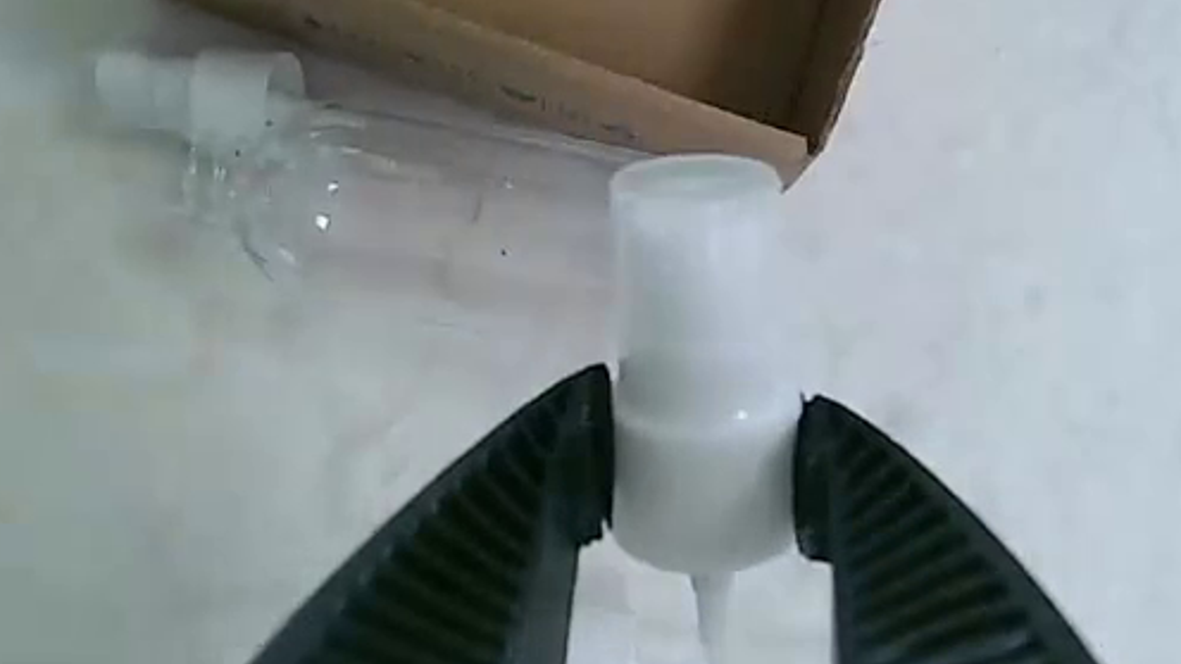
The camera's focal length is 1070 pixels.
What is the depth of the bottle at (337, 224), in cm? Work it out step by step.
Real size ≈ 4.6 cm
Edges: (318, 291), (370, 113)
Size in the image = √((370 − 318)² + (291 − 113)²) = 185 px
Depth = focal length × real size / size in the image = 1070 × 4.6 / 185 = 26.6 cm
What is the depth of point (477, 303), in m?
0.26
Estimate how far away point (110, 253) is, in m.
0.25
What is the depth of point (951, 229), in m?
0.29
